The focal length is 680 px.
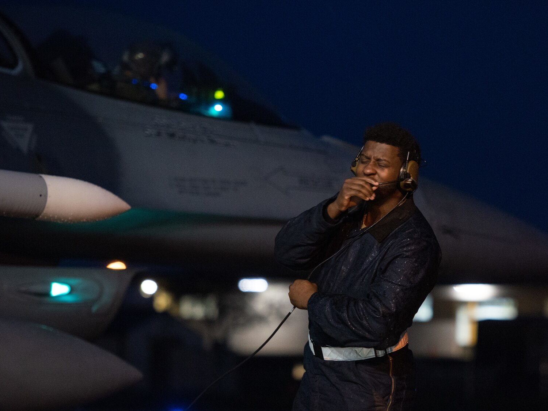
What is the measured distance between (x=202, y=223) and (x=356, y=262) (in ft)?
11.1

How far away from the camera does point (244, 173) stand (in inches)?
242

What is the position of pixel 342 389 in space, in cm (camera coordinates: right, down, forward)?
(26, 70, 258)

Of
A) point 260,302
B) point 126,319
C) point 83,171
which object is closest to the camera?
point 83,171

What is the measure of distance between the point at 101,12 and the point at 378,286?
4.94 metres

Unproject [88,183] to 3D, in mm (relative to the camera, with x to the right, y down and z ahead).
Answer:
(-1197, -142, 4447)

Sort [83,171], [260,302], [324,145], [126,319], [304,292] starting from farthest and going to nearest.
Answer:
[260,302] → [126,319] → [324,145] → [83,171] → [304,292]

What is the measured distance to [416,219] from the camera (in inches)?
107

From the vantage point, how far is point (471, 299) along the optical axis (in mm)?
40919

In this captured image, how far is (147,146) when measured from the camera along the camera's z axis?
5.89 meters

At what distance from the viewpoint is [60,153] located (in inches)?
215

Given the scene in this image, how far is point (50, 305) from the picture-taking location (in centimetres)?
552

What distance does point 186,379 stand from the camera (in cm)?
2197

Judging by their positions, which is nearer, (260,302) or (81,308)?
(81,308)

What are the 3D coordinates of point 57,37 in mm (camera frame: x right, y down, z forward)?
(-1918, -1496, 6125)

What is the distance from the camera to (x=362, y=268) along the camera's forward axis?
8.79ft

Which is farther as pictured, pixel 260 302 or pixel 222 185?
pixel 260 302

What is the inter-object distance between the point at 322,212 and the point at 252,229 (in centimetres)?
339

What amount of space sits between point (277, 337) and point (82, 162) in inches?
1629

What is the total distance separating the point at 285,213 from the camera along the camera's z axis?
241 inches

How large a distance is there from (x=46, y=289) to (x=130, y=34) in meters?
2.48

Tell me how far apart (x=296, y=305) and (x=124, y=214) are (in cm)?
334

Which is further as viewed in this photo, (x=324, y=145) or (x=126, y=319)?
(x=126, y=319)
